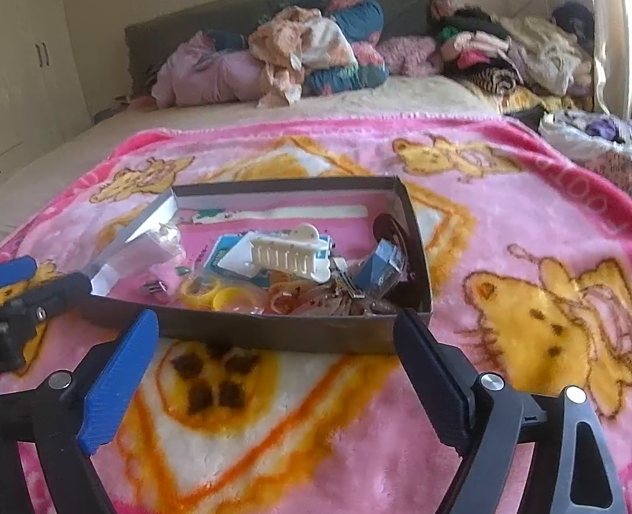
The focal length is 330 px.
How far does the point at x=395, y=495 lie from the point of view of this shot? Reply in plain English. The point at x=395, y=495 lies at roughly 15.0 cm from the camera.
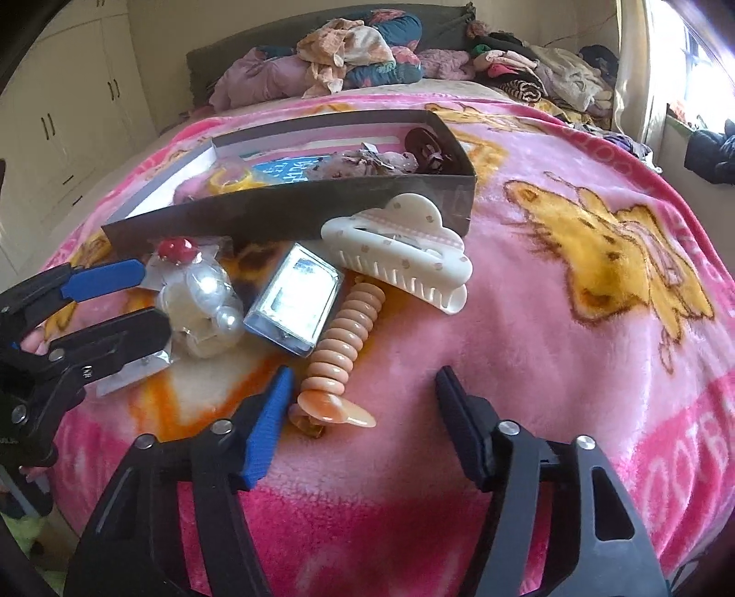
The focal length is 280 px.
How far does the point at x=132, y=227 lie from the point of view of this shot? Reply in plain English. The point at x=132, y=227 lies at roughly 16.0 cm from the camera.
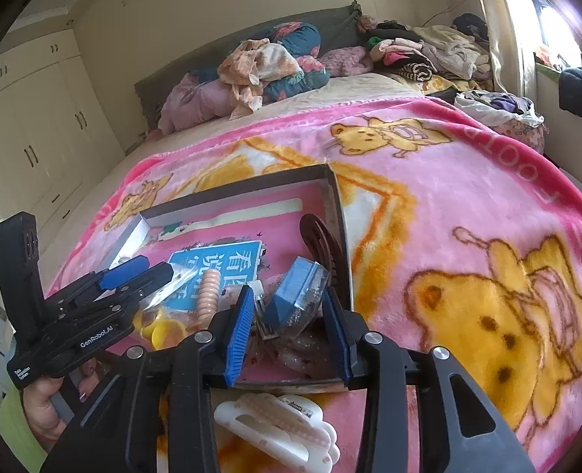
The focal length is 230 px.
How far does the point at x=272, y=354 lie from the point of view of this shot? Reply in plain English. The point at x=272, y=354 lies at roughly 13.2 cm from the camera.
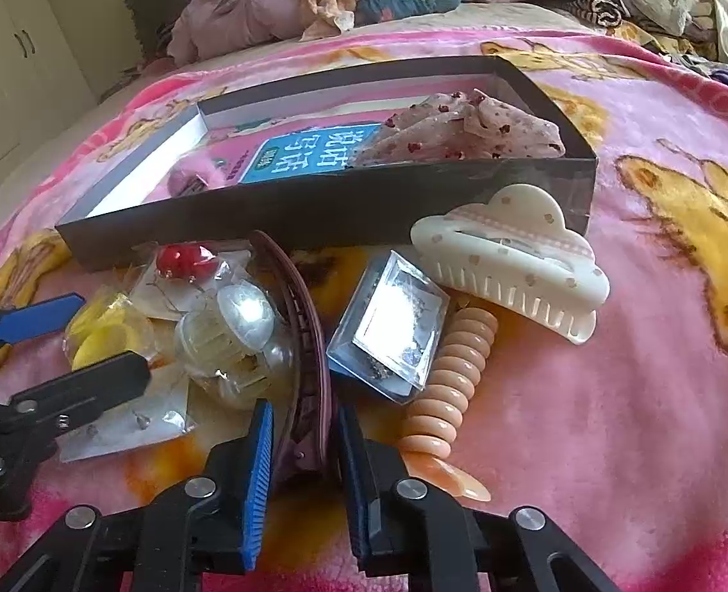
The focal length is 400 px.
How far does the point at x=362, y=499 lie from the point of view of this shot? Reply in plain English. The point at x=362, y=499 lies at roughly 7.2 cm from the camera.
